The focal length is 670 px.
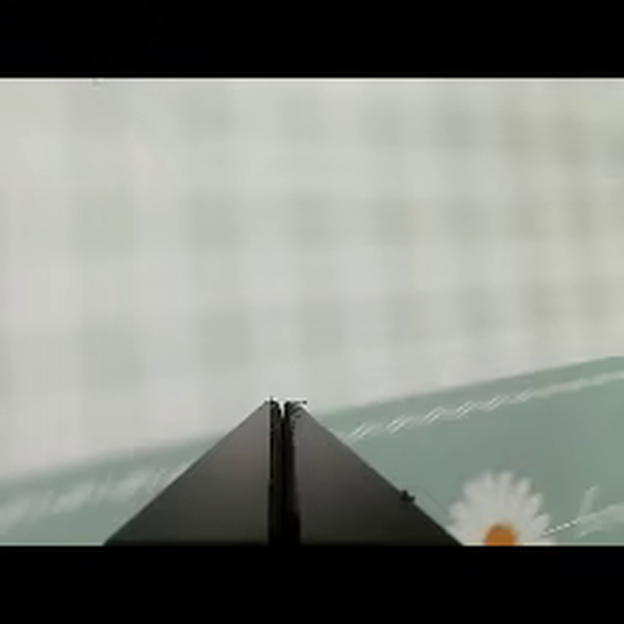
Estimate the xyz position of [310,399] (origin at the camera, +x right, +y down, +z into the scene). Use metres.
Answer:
(0.014, 0.057, 0.492)

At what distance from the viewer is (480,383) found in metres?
0.572

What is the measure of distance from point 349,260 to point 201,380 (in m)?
0.155

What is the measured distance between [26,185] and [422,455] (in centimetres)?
34.9

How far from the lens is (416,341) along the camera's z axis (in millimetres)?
546

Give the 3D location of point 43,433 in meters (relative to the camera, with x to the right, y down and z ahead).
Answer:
(-0.148, 0.066, 0.401)

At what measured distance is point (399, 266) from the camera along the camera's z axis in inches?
21.58

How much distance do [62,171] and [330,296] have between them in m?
0.210

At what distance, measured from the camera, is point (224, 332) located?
1.526 feet

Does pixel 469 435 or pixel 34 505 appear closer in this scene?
pixel 34 505

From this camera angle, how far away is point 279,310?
489 mm

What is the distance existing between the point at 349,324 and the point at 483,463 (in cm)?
16.9

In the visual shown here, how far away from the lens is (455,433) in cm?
55.1

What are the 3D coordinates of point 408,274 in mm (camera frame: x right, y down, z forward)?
(96, -40, 551)

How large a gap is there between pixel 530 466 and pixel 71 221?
428 millimetres

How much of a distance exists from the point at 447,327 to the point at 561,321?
0.463 ft

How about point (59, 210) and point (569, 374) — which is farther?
point (569, 374)

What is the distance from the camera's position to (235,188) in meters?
0.482

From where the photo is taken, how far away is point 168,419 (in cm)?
43.9

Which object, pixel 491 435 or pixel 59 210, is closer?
pixel 59 210

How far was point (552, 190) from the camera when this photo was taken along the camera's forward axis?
654 millimetres
